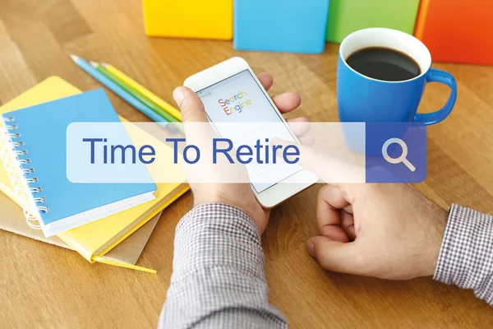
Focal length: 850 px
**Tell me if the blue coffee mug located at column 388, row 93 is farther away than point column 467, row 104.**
No.

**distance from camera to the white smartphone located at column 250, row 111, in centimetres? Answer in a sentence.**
The depth of the white smartphone located at column 250, row 111 is 79.4 centimeters.

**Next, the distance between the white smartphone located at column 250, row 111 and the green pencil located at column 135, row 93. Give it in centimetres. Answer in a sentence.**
The white smartphone located at column 250, row 111 and the green pencil located at column 135, row 93 are 13.2 centimeters apart.

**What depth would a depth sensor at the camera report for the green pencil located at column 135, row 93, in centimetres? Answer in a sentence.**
Seen from the camera, the green pencil located at column 135, row 93 lies at a depth of 85.5 centimeters.

